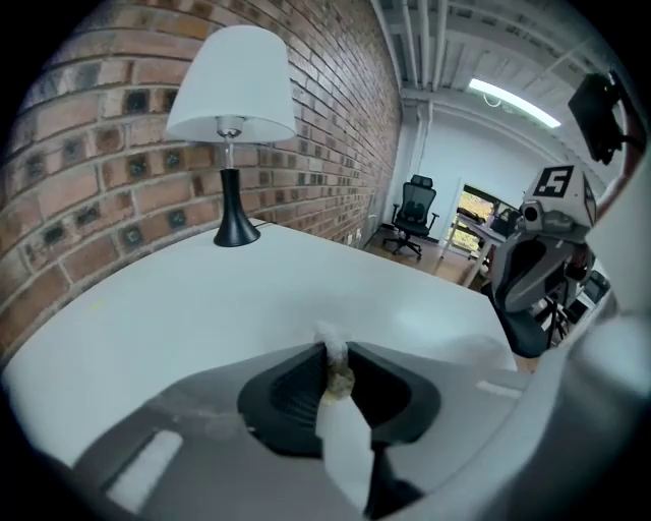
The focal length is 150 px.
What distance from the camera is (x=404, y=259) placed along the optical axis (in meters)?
2.072

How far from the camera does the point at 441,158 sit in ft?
6.624

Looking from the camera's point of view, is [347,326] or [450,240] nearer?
[347,326]

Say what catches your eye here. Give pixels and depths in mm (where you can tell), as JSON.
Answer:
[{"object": "small crumpled white tissue", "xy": [333, 351], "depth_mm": 96}, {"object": "white-shaded lamp", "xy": [231, 113]}]

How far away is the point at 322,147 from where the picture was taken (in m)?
0.577

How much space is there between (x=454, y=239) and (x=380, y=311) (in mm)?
3694

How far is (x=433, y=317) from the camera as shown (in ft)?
0.561

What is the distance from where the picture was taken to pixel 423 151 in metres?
2.096

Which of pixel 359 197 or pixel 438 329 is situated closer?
pixel 438 329

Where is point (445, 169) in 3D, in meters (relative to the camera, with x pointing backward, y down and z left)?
(-2.089, -1.730, -2.028)

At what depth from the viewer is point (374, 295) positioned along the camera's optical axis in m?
0.197

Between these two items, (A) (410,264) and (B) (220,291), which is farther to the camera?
(A) (410,264)

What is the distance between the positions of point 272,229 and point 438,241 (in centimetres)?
335.9

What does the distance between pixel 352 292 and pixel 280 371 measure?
0.474 ft

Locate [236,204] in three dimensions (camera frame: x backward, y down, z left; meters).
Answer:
(-0.250, -0.117, 0.176)

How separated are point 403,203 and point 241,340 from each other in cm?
257.7

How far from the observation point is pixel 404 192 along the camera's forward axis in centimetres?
208.4

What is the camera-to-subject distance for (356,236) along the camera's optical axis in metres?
1.544
